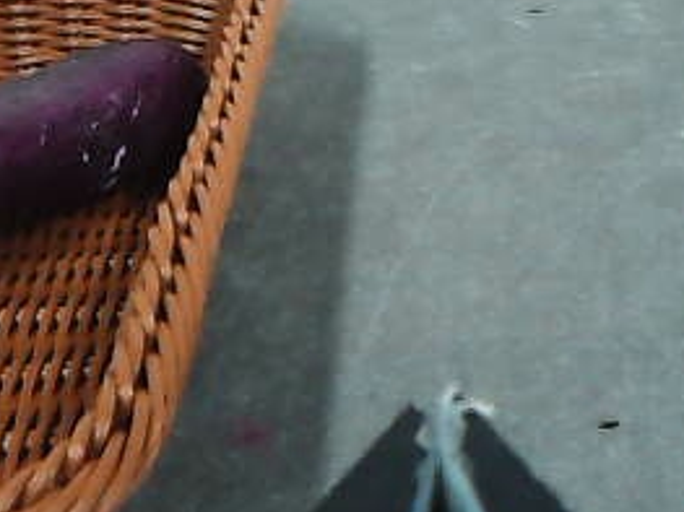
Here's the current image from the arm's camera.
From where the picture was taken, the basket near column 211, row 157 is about 0.300 m away.
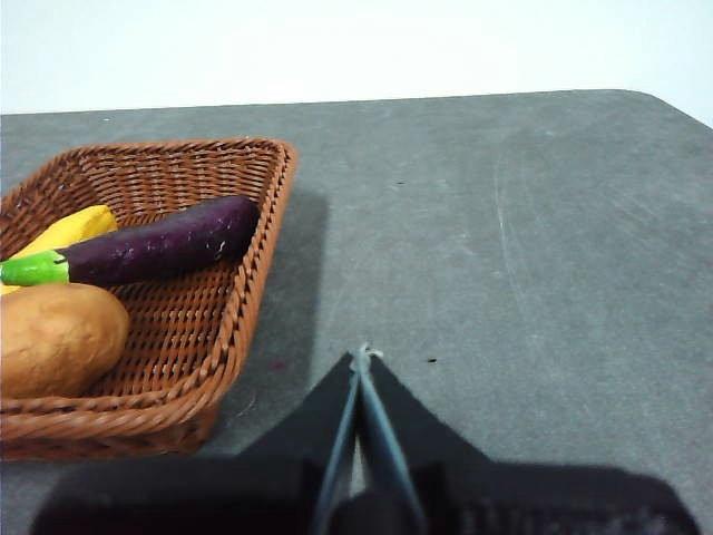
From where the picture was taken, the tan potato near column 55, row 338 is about 0.229 m away.
